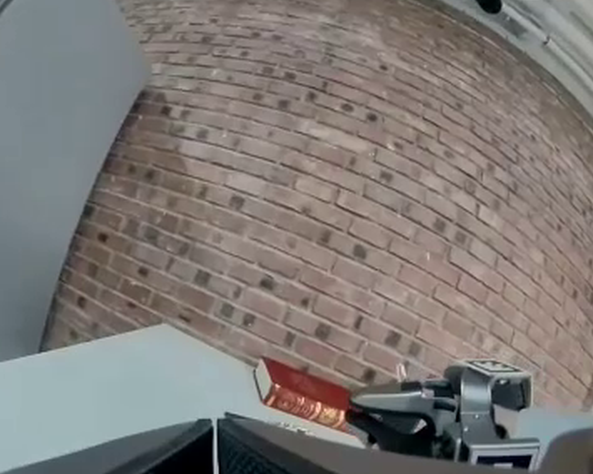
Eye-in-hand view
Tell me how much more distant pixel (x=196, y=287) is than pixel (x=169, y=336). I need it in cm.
10.9 cm.
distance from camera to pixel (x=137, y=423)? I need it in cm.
19.3 cm.
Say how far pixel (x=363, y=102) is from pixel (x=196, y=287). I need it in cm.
76.0 cm.
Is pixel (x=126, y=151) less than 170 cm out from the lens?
Yes.
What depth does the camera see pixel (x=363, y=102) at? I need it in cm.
81.5 cm.
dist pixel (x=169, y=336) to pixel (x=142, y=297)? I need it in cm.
17.1 cm.
